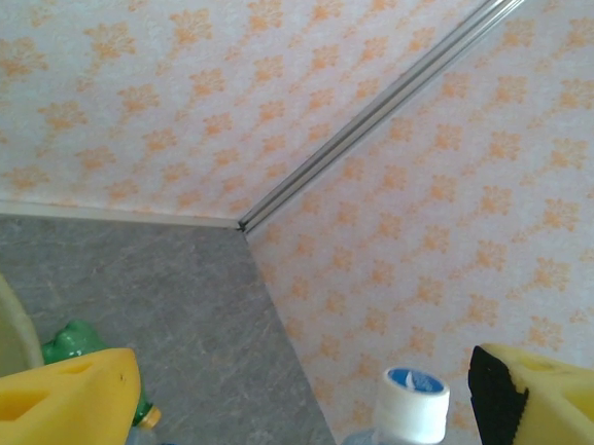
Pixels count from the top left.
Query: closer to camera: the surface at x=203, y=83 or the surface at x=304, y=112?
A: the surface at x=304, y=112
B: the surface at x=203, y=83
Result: B
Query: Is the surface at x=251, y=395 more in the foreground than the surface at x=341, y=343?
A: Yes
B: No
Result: A
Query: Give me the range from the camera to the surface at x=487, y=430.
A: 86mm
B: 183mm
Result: A
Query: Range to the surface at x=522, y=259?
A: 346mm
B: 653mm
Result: B
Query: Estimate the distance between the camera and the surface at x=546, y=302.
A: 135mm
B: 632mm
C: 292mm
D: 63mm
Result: B
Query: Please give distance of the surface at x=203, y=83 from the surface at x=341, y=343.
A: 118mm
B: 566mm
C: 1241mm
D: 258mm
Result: B
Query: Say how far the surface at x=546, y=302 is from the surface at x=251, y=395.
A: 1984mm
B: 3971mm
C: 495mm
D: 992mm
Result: C
